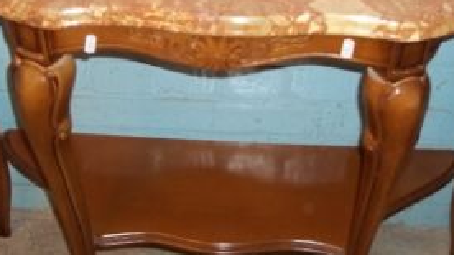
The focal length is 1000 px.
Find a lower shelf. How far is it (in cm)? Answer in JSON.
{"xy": [229, 193], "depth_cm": 214.8}
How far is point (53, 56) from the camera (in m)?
1.630
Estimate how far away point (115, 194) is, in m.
2.127
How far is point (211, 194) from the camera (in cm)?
214.3
